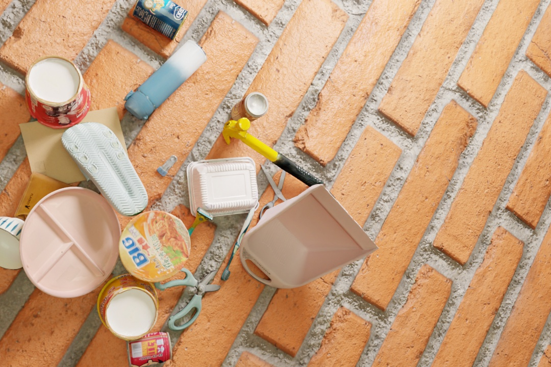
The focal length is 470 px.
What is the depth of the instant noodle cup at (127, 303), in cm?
101.2
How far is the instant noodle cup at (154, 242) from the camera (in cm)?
102.8
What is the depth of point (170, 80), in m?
1.040
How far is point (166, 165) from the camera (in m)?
1.080
